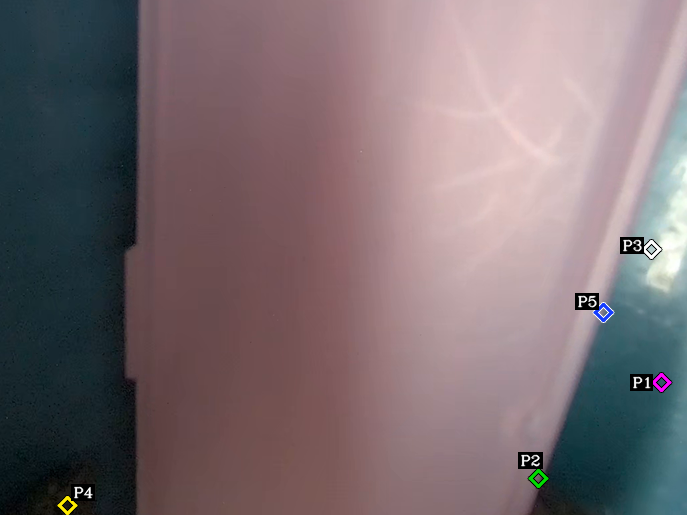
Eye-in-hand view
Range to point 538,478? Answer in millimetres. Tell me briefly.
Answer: The camera sees point 538,478 at a depth of 94 mm.
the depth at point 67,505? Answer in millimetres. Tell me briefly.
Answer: Point 67,505 sits 85 mm from the camera.
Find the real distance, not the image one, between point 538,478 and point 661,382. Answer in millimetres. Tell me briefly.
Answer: Between point 538,478 and point 661,382, the distance is 28 mm.
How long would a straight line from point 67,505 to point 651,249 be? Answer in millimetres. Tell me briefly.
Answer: As the crow flies, point 67,505 to point 651,249 is 115 mm.
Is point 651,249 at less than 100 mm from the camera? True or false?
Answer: True.
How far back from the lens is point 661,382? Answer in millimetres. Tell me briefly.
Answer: The scene depth at point 661,382 is 90 mm.
